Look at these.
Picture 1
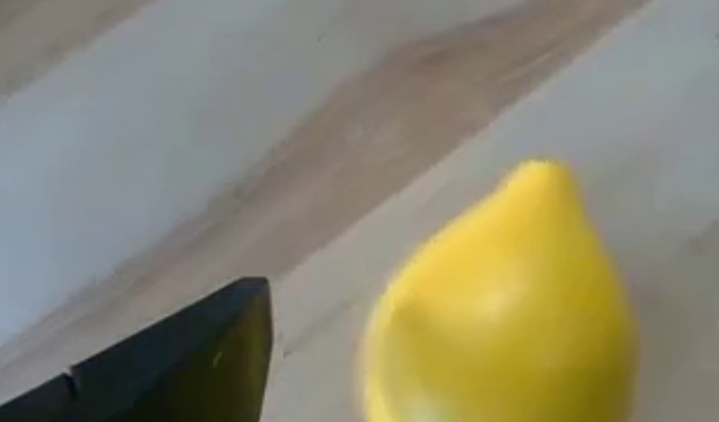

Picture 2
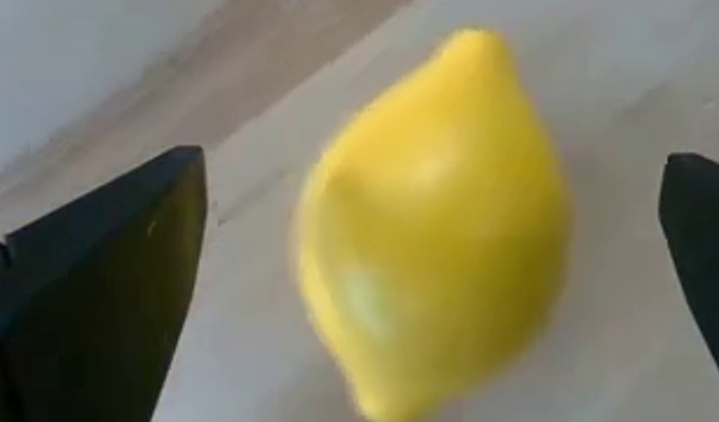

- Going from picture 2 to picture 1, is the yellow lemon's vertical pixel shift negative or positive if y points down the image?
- positive
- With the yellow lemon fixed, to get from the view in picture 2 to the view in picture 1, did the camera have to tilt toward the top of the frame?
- yes
